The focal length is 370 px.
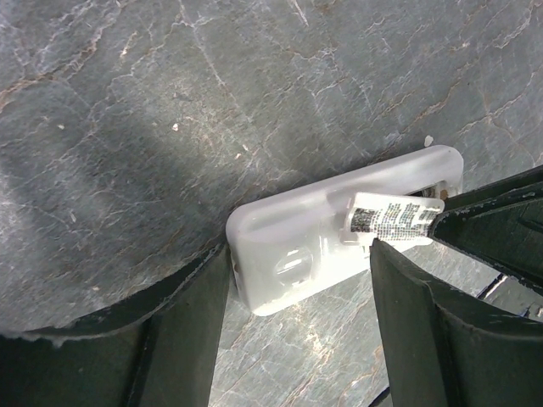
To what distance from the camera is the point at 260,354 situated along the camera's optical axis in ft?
0.592

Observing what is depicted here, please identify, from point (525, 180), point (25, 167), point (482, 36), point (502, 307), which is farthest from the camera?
point (502, 307)

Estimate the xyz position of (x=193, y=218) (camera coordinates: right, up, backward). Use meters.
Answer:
(-0.030, -0.006, -0.145)

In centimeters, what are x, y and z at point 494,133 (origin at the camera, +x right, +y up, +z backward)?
(14.4, 4.5, -22.4)

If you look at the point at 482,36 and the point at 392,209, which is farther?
the point at 482,36

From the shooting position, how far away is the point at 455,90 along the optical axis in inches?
7.66

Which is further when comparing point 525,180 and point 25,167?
point 525,180

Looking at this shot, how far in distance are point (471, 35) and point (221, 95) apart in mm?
147

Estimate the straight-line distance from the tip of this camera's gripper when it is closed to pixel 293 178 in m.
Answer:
0.033

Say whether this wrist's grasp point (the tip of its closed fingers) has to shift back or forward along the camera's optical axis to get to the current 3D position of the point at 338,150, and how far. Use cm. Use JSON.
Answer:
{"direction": "forward", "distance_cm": 1.9}

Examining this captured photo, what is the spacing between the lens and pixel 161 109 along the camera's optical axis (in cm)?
12.8

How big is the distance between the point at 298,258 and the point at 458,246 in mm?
71

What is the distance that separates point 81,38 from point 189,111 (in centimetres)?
3.7

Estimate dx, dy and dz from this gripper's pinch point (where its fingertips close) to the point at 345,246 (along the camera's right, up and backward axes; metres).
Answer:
(0.021, 0.001, -0.008)

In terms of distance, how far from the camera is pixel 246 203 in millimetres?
153

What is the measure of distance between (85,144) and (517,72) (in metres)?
0.245

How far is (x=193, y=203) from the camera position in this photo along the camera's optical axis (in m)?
0.143

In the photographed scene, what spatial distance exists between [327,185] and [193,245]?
60mm

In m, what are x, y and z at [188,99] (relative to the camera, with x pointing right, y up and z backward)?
(-0.029, 0.036, -0.131)

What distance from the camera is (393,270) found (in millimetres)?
110

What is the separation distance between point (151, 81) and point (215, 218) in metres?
0.055

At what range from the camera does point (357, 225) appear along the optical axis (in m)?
0.152

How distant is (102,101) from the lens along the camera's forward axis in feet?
0.391

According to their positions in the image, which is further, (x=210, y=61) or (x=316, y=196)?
(x=316, y=196)

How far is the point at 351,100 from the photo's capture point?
164 millimetres

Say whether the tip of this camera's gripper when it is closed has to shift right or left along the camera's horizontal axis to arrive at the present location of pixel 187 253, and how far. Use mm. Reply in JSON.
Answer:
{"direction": "left", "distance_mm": 44}

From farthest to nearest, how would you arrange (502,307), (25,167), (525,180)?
(502,307) → (525,180) → (25,167)
